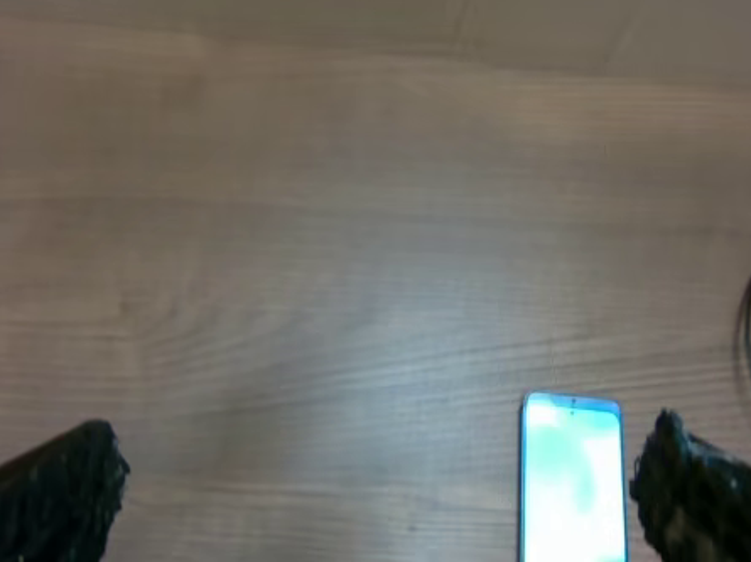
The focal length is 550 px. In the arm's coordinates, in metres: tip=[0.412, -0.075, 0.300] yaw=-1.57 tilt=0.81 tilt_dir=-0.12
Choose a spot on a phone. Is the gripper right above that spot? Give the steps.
Phone: at (569, 424)
Going straight down, the gripper lands at: (328, 457)
Offset right in the picture ≈ 0.176 m
Offset up in the picture ≈ 0.024 m
Picture right, in the arm's axes = (cos(yaw), sin(yaw)) = (cos(-1.57), sin(-1.57)) = (0.001, -1.000)
Picture up, in the arm's axes = (-sin(yaw), cos(yaw)) = (1.000, 0.001)
Move = offset right × picture right + offset up × picture up = 0.176 × (0.001, -1.000) + 0.024 × (1.000, 0.001) = (0.024, -0.176) m
New position = tip + move = (0.412, -0.075) + (0.024, -0.176) = (0.436, -0.251) m
Length of the move = √(0.024² + (-0.176)²) = 0.178 m
Lined up (within 0.02 m)? 0.178 ≥ 0.02, so no
